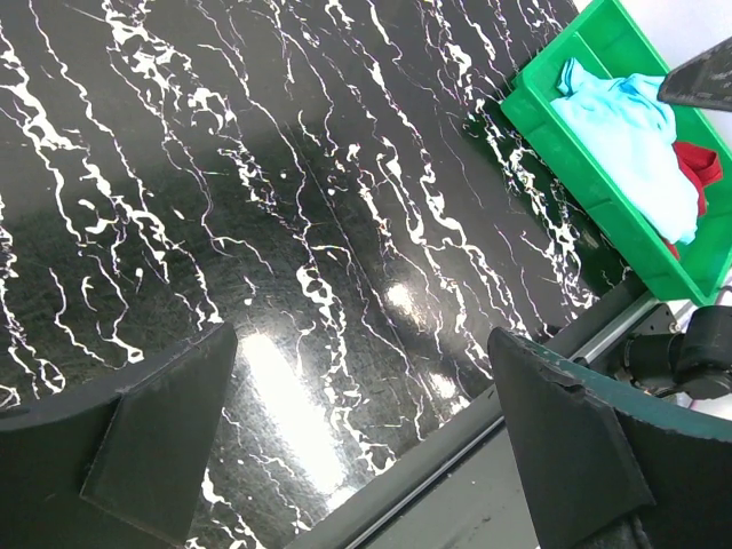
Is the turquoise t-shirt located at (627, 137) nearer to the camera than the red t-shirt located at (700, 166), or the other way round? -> turquoise t-shirt
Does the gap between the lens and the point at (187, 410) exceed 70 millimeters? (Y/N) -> Y.
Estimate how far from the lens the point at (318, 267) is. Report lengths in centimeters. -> 42.3
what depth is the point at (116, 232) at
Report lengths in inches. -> 14.2
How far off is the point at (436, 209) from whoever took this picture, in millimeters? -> 487
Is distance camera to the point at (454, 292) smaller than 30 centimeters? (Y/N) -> N.
